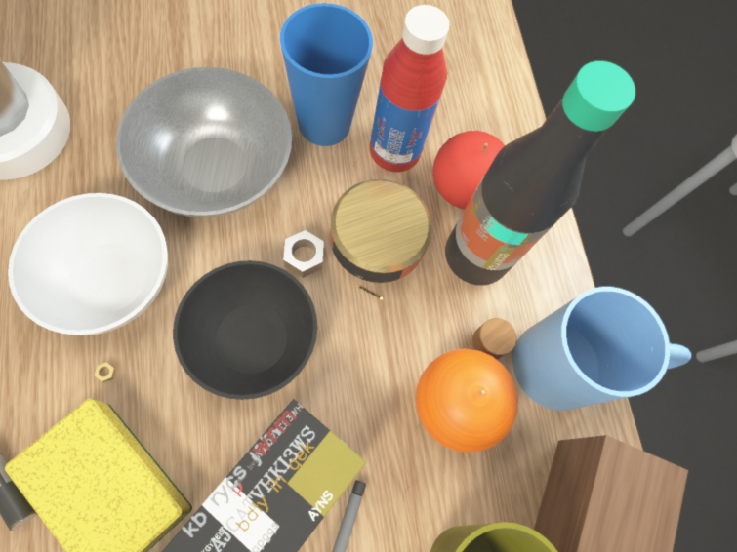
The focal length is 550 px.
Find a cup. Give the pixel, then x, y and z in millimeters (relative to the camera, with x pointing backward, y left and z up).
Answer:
[325, 52], at (-472, 37, 191)

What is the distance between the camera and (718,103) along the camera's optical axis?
173.4cm

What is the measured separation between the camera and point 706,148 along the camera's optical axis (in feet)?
5.491

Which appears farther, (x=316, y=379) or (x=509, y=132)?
(x=509, y=132)

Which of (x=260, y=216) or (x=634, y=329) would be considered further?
(x=260, y=216)

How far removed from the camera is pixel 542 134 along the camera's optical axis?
31.6 cm

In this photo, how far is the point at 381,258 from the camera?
1.464 feet

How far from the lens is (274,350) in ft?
1.461

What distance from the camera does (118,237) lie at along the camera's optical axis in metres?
0.460

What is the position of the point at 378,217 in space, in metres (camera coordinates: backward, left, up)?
(-0.458, -0.008, 0.048)

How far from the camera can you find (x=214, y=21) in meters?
0.550

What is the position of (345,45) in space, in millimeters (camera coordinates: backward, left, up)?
(-460, 20, 192)

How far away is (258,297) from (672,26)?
76.42 inches

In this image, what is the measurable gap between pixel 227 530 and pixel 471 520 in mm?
186

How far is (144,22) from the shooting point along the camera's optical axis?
542 mm

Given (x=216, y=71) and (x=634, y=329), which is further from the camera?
(x=216, y=71)

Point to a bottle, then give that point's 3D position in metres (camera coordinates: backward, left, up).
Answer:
(536, 177), at (-0.332, -0.101, 0.059)

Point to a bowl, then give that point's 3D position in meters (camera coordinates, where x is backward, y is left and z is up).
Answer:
(88, 264), at (-0.454, 0.230, 0.009)

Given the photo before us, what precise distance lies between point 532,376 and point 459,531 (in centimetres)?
12.9

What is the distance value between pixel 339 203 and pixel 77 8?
13.35 inches
